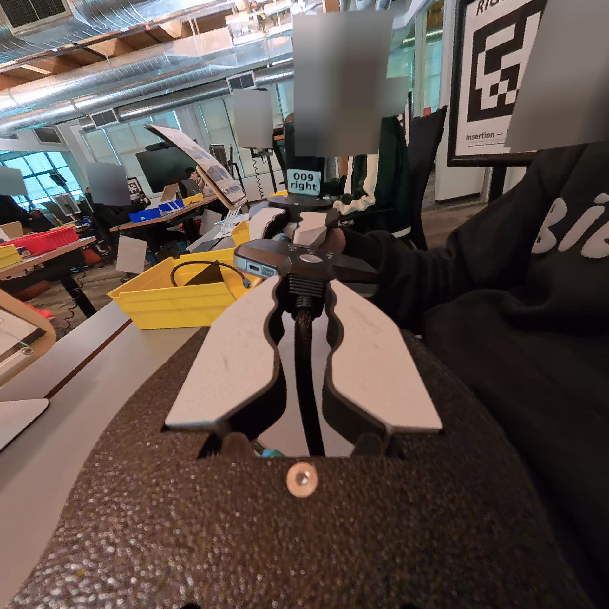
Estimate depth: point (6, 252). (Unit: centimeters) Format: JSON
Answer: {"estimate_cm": 151.7}
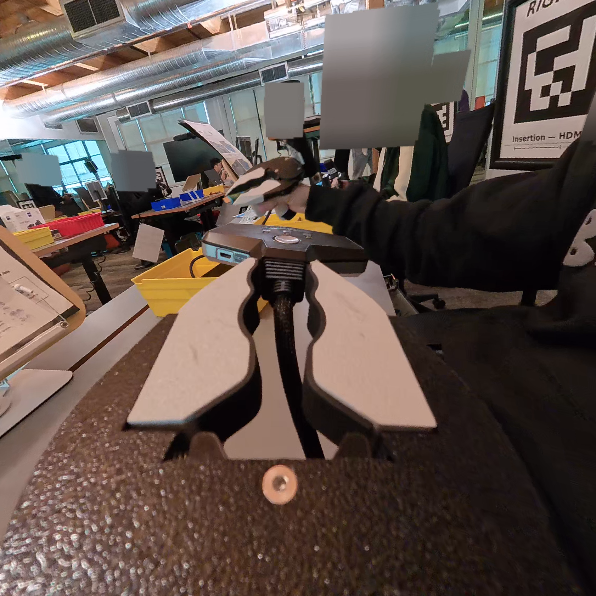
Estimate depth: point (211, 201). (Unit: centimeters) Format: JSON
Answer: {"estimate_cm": 382.5}
